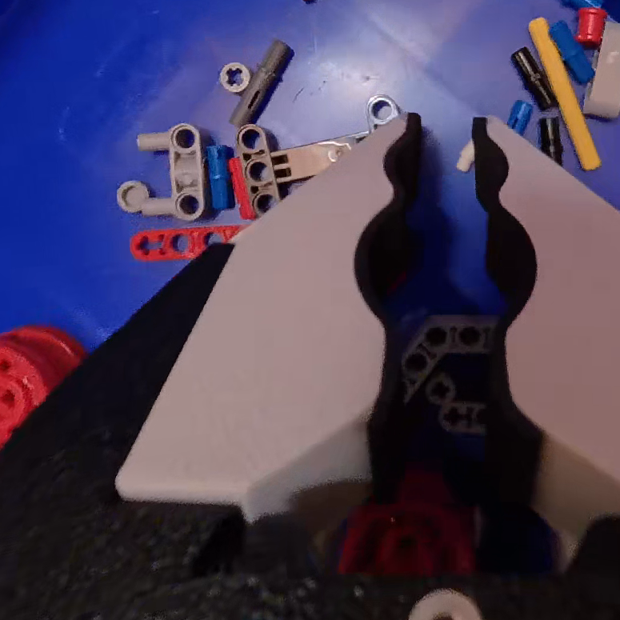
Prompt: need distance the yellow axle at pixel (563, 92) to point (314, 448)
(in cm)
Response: 11.1 centimeters

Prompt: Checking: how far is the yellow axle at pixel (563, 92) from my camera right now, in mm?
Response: 139 millimeters

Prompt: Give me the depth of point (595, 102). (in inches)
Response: 5.4 inches

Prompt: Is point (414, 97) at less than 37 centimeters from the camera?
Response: Yes

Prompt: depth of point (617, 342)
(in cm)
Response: 7.6 centimeters

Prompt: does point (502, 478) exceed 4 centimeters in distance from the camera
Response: Yes

